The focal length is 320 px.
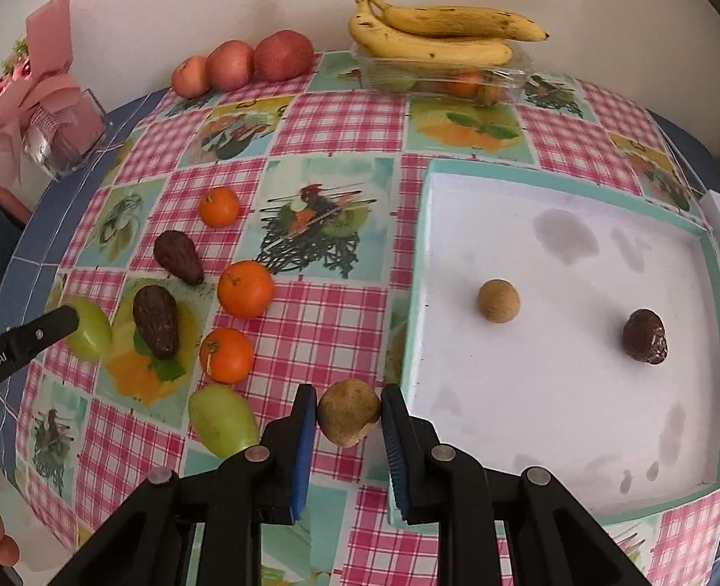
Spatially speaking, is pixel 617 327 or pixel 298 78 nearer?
pixel 617 327

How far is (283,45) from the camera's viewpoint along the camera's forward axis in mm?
305

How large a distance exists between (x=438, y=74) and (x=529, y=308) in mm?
237

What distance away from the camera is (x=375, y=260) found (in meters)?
0.222

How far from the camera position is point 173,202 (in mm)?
279

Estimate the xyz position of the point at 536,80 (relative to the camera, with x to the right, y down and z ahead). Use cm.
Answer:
(23.6, -28.4, 30.7)

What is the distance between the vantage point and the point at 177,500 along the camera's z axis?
0.056m

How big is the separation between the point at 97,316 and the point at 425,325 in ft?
0.702

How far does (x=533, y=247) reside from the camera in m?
0.207

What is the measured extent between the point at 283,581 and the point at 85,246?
0.410m

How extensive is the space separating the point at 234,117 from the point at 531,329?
37.2 cm

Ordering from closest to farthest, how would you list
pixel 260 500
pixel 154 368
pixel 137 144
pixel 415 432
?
pixel 260 500
pixel 415 432
pixel 154 368
pixel 137 144

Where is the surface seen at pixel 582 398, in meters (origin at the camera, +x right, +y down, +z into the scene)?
(0.145, 0.065, 0.162)

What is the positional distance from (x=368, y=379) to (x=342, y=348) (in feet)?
0.086

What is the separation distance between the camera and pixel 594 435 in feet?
0.495

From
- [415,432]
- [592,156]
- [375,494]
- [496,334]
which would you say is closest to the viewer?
[415,432]

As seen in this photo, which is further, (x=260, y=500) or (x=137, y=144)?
(x=137, y=144)

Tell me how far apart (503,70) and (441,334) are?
252 millimetres

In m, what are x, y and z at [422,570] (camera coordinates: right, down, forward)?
(0.040, 0.164, 0.134)

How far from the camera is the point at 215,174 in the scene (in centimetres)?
28.4

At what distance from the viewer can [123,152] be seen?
349mm

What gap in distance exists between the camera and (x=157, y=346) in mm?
196

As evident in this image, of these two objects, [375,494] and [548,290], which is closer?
[375,494]
